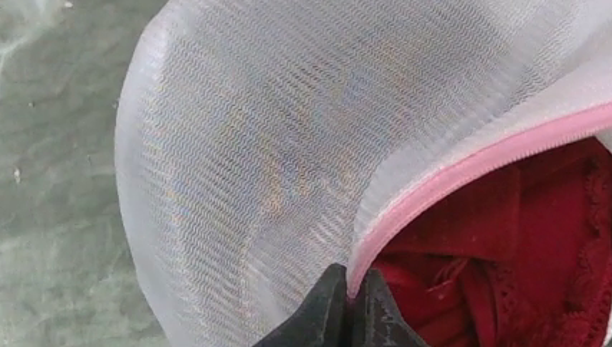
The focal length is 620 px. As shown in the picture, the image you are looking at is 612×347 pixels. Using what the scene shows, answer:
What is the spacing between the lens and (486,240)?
17.5cm

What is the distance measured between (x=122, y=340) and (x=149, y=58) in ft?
0.36

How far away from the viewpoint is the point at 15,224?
21.5cm

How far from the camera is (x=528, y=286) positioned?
0.18m

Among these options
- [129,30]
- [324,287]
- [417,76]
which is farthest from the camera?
[129,30]

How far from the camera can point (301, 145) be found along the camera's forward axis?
16.8 centimetres

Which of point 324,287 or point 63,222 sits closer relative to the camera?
point 324,287

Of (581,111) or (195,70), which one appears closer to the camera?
(581,111)

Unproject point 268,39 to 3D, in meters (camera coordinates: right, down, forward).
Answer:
(-0.009, -0.035, 0.166)

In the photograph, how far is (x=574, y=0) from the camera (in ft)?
0.56

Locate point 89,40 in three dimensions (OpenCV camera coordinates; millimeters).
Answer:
(-70, -43, 215)

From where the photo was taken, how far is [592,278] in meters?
0.18

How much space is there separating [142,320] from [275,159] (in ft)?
0.32

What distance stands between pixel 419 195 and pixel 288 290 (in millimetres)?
51

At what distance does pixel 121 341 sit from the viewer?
0.744 ft

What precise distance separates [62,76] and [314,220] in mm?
104

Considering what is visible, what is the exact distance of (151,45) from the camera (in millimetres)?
168

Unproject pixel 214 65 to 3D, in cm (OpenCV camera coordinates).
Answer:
(-2.3, -2.8, 16.6)

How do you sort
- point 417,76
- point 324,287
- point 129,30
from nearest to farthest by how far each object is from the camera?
point 324,287, point 417,76, point 129,30

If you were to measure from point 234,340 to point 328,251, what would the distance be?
0.04 metres

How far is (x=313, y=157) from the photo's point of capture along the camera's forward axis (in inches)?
6.59

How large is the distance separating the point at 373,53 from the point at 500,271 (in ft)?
0.24
